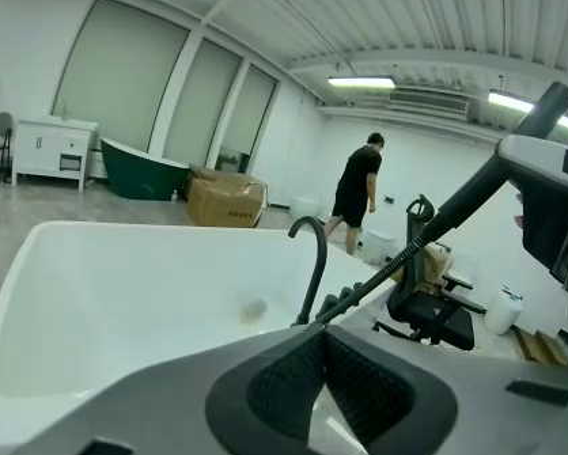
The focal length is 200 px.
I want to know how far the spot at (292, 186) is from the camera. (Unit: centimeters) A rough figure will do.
498 centimeters
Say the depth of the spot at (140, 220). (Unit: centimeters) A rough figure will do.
209 centimeters
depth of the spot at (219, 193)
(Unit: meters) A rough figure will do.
2.34 meters
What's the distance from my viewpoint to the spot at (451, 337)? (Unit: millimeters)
854 millimeters
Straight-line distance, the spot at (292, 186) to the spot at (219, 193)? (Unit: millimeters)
2871 millimeters
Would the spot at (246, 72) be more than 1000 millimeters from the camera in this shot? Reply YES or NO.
YES
